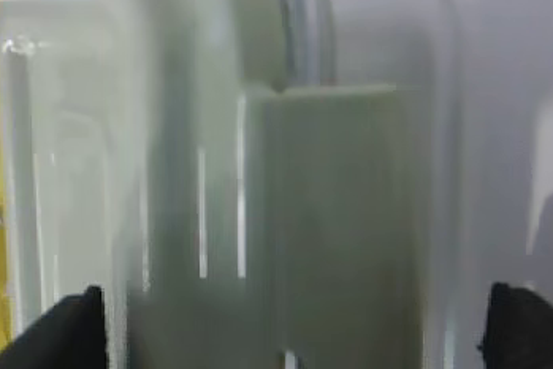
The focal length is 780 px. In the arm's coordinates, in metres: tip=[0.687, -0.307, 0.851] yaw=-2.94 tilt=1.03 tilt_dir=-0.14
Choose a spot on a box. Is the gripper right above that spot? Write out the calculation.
Box: pixel (247, 284)
Where the gripper would land: (290, 338)
Offset right in the image ≈ 0.018 m, ignoring height (the point only appears left of the landing spot because of the viewpoint)
Offset up in the image ≈ 0.016 m
Image right, in the arm's axes = (cos(yaw), sin(yaw)) = (cos(-2.94), sin(-2.94)) = (-0.980, -0.200)
Image up, in the arm's axes = (-sin(yaw), cos(yaw)) = (0.200, -0.980)
Move = offset right × image right + offset up × image up = 0.018 × (-0.980, -0.200) + 0.016 × (0.200, -0.980) = (-0.014, -0.019) m
Target = tip + move = (0.687, -0.307) + (-0.014, -0.019) = (0.673, -0.326) m
Length of the move = √((-0.014)² + (-0.019)²) = 0.024 m
Lined up (within 0.02 m)? 0.024 ≥ 0.02, so no
